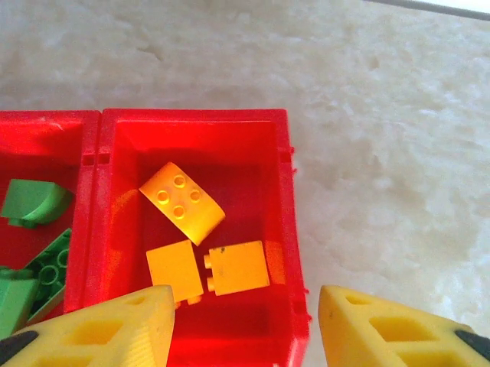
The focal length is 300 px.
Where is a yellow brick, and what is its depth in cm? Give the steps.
Location: (191, 209)
Endpoints: (155, 174), (212, 229)
Apparent span = √((212 - 155)² + (229 - 174)²) = 79 px
Physical span ≈ 5.8 cm
Distance = focal length · physical span / apparent span = 300 · 5.8 / 79 = 22.0 cm
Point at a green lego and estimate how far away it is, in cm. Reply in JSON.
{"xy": [34, 202], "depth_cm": 21.5}
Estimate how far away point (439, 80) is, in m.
0.310
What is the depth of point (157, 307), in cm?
7.7
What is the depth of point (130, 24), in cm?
30.5
